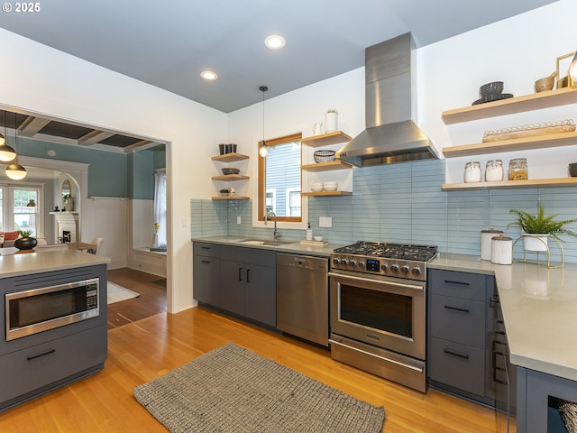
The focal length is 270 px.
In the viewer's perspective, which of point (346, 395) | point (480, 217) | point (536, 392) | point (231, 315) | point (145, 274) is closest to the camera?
point (536, 392)

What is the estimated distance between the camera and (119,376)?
216 cm

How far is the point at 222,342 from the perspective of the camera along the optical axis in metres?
2.75

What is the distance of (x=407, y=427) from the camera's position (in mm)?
1663

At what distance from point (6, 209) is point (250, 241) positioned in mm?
8584

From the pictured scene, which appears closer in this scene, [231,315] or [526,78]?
[526,78]

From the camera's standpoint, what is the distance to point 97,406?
1.83 m

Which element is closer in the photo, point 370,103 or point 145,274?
point 370,103

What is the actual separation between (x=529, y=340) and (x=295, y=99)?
10.7 feet

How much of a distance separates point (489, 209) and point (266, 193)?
2529 millimetres

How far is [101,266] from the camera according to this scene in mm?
2193

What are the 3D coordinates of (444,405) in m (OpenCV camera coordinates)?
(1.07, 1.29, 1.85)

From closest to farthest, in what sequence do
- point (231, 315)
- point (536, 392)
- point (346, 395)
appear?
point (536, 392) < point (346, 395) < point (231, 315)

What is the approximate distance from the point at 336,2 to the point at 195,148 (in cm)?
253

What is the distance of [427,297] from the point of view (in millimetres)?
1962

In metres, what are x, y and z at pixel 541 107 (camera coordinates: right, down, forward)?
(1.89, -0.81, 2.02)

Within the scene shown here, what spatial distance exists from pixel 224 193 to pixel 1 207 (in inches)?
315

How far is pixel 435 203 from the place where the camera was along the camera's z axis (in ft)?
8.12

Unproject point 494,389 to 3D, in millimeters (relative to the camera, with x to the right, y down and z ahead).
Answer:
(1324, 1109, 1736)

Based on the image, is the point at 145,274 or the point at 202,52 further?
the point at 145,274

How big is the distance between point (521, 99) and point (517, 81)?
0.42m

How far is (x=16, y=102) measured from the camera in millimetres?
2281

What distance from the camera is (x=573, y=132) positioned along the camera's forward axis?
1.73 m
